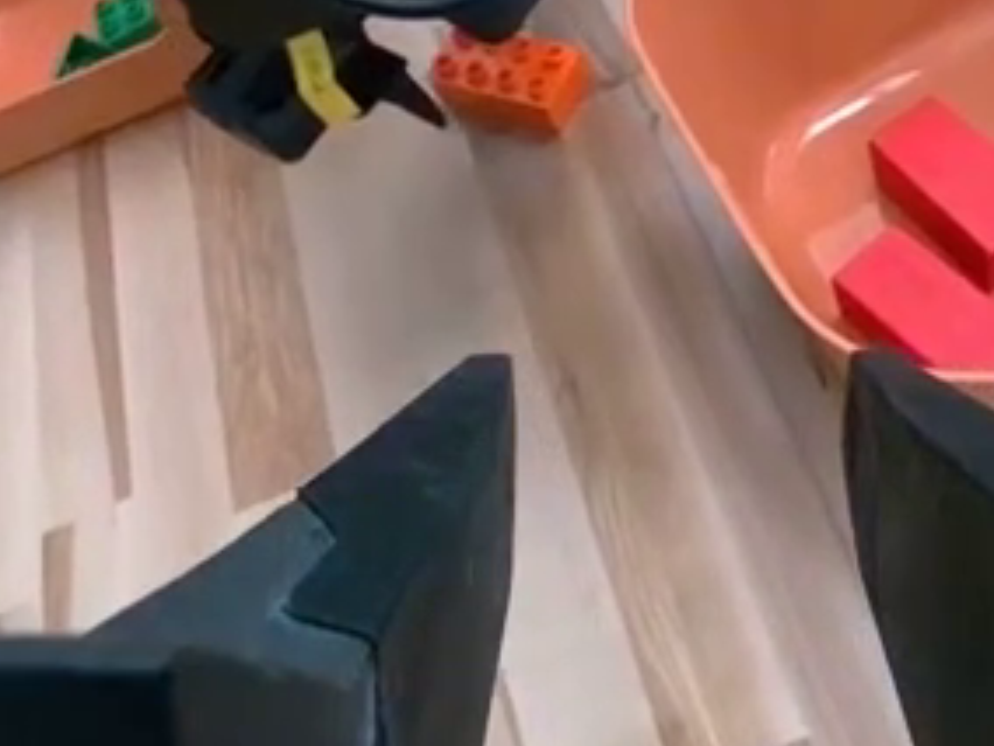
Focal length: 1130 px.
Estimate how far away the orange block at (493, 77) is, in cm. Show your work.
True span ≈ 6.5 cm
Edge pixels: (436, 66), (580, 95)
Span in the image = √((580 - 436)² + (95 - 66)²) = 147 px
Depth = focal length × true span / span in the image = 1130 × 6.5 / 147 = 50.0 cm
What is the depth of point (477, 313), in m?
0.451
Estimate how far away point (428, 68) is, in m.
0.522
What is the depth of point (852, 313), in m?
0.381
